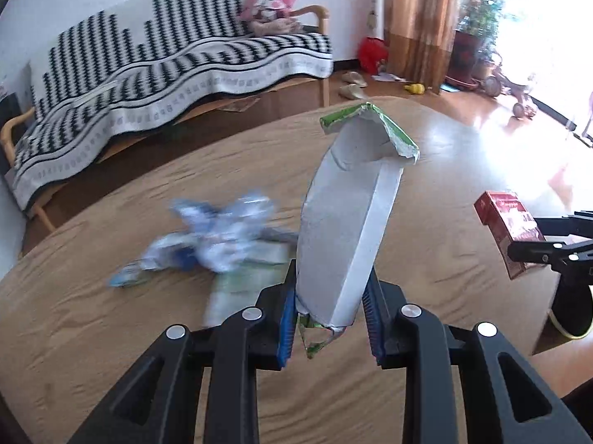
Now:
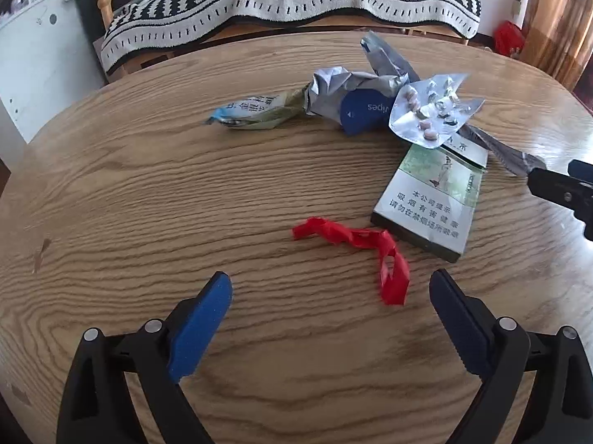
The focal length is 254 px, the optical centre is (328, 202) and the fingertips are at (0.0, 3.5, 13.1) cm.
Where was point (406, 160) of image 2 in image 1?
[220, 284]
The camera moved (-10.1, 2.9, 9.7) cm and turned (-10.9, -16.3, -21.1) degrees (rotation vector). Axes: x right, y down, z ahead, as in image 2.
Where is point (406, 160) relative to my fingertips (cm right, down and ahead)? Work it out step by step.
Match in image 1: (220, 284)
Lens distortion: too large to triangulate
Depth ≈ 15.6 cm
Right of the camera ≈ 5.0 cm
Down from the camera ≈ -2.7 cm
Offset = (right, down, depth) - fingertips = (5.0, -2.7, 15.6) - (0.0, 3.5, 13.1) = (5.0, -6.2, 2.5) cm
Between the fingers? no
